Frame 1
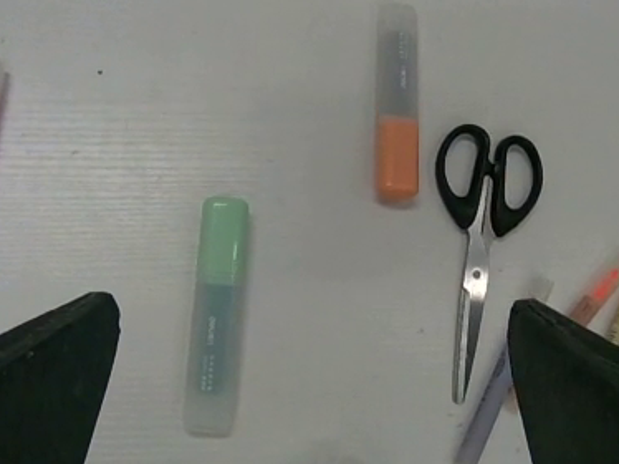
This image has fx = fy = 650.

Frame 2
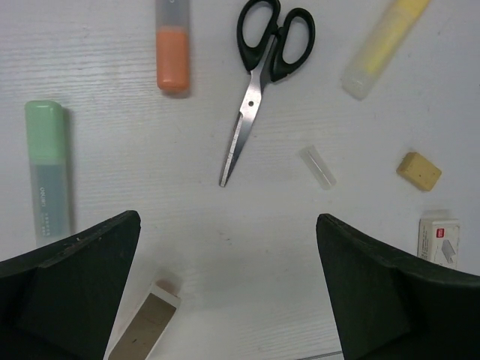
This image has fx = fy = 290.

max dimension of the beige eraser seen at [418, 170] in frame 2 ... 3.6 centimeters.
